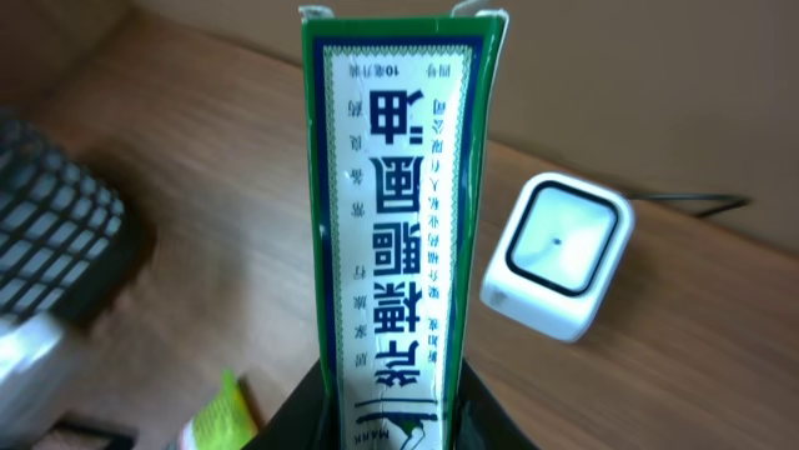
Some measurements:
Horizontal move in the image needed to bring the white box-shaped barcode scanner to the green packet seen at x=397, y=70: left.
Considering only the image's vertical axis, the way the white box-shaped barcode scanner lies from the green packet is down.
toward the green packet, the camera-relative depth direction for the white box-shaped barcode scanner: closer
